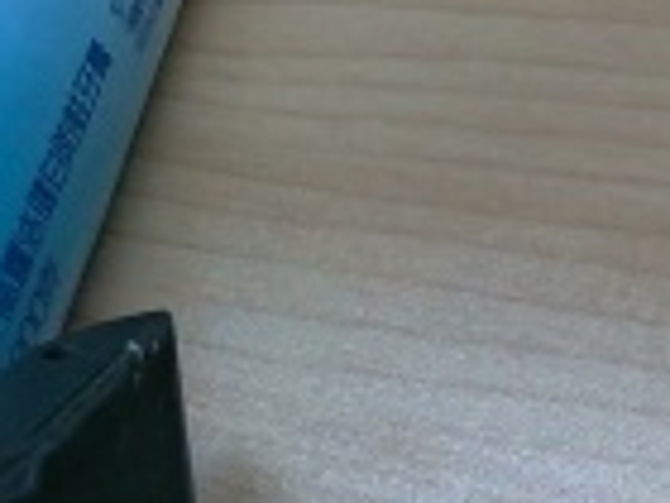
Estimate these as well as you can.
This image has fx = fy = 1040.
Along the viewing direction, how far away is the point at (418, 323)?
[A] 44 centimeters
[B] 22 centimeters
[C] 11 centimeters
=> [C] 11 centimeters
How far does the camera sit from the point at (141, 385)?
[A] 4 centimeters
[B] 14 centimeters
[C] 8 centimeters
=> [C] 8 centimeters
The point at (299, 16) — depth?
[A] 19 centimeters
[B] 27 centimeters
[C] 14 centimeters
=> [C] 14 centimeters
